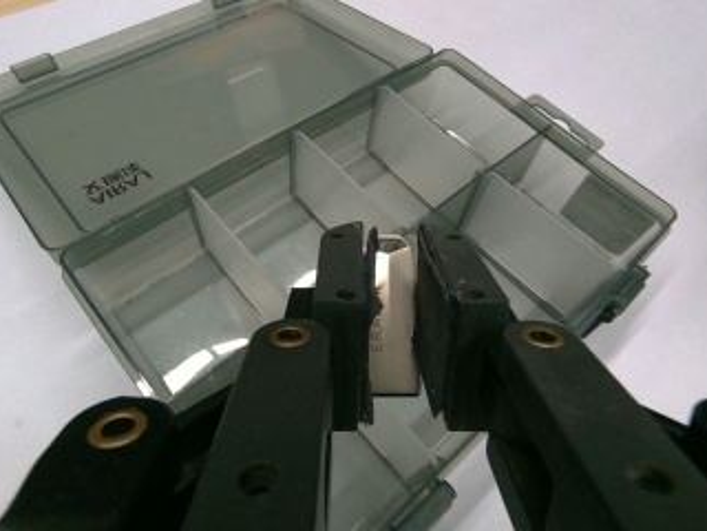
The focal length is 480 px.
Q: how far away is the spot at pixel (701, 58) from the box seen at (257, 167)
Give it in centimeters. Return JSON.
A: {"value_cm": 32.4}
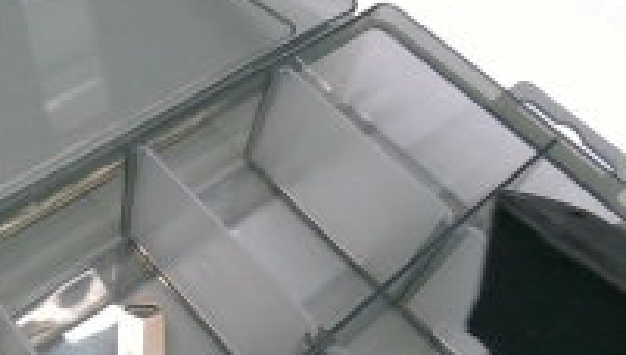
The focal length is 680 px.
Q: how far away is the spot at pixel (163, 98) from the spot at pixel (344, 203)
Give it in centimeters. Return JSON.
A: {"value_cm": 6.7}
